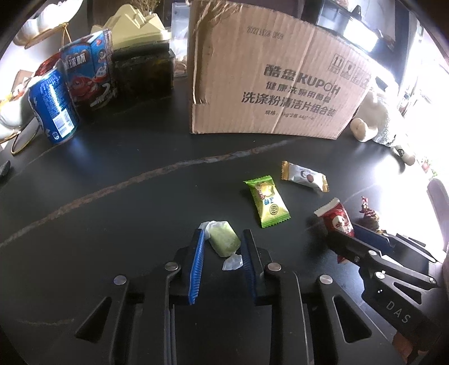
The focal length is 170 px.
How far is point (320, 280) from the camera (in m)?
0.064
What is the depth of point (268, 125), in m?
0.194
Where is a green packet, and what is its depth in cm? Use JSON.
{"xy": [272, 209], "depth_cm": 14.4}
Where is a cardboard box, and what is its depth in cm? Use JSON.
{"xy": [265, 71], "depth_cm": 12.9}
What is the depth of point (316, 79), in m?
0.134
